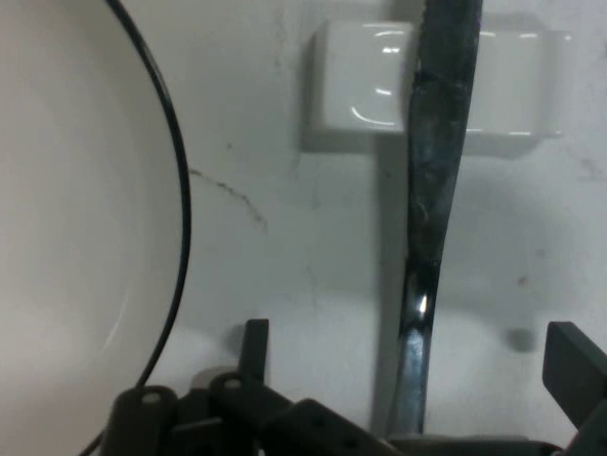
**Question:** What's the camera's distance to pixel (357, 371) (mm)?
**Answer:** Roughly 198 mm.

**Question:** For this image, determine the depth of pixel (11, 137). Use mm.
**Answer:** Roughly 180 mm.

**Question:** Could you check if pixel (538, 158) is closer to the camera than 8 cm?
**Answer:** Nope.

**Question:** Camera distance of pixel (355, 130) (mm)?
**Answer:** Roughly 175 mm.

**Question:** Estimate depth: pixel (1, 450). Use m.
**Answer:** Roughly 0.187 m.

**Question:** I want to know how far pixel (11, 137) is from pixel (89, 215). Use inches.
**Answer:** Roughly 1.2 in.

